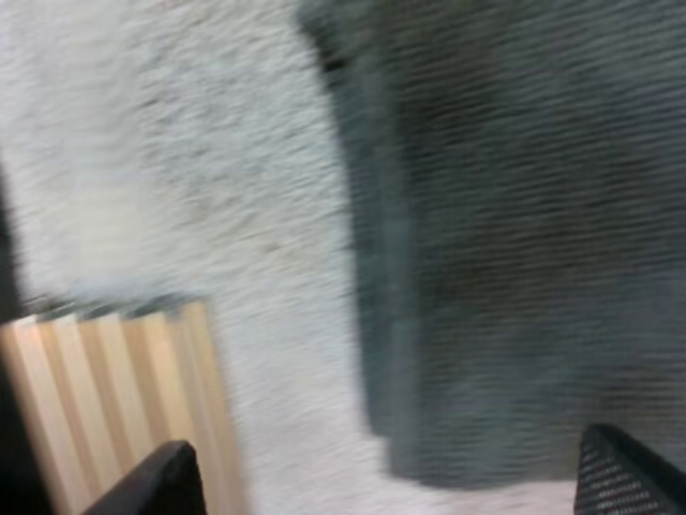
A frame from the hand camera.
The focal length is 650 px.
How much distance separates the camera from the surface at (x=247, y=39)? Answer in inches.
6.5 in.
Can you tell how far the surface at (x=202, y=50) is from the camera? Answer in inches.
6.8 in.
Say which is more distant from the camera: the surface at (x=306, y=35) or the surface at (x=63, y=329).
The surface at (x=63, y=329).
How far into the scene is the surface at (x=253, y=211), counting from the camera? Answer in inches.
7.3 in.
